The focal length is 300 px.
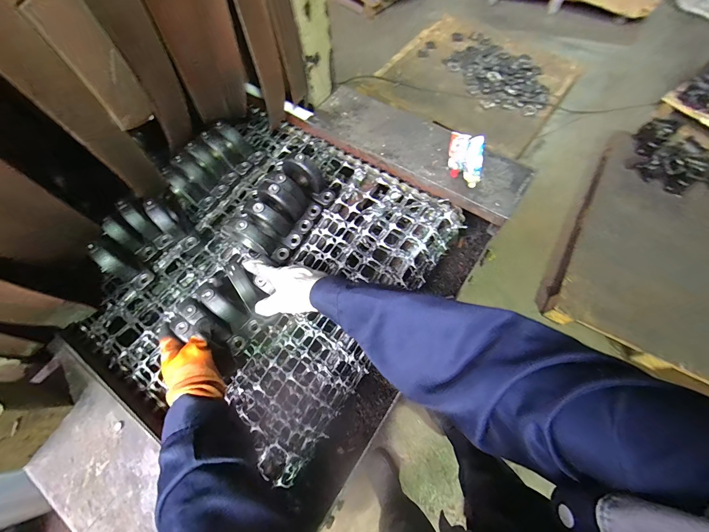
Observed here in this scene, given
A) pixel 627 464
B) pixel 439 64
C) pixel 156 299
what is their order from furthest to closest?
pixel 439 64
pixel 156 299
pixel 627 464

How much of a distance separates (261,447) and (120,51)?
0.585 meters

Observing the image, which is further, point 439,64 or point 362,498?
point 439,64

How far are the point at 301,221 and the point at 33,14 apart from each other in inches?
16.63

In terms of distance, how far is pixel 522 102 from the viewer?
177.0 centimetres

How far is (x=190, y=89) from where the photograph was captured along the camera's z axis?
0.526m

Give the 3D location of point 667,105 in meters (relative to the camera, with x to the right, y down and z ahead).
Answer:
(1.671, -0.858, 1.590)

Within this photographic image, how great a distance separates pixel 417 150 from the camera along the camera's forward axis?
2.061 ft

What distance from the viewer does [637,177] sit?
1.392 metres

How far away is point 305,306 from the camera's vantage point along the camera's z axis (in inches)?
16.69

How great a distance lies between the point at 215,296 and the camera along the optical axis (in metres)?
0.487

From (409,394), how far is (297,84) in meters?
0.628

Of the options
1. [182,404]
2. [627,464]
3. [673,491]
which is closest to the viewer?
[673,491]

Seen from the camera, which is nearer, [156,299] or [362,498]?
[156,299]

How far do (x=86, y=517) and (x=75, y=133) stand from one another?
0.507 metres

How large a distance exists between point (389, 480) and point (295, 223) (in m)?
1.011

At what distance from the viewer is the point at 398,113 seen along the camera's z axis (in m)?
0.689

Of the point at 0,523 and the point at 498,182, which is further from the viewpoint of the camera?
the point at 0,523

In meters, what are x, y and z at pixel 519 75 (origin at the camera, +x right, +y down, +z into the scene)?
(1.038, -1.199, 1.875)

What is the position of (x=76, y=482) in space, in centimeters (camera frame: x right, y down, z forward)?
(-38.9, 30.2, 41.6)

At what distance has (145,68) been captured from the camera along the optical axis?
41.9 cm

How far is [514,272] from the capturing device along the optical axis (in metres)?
1.470

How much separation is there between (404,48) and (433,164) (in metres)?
2.105
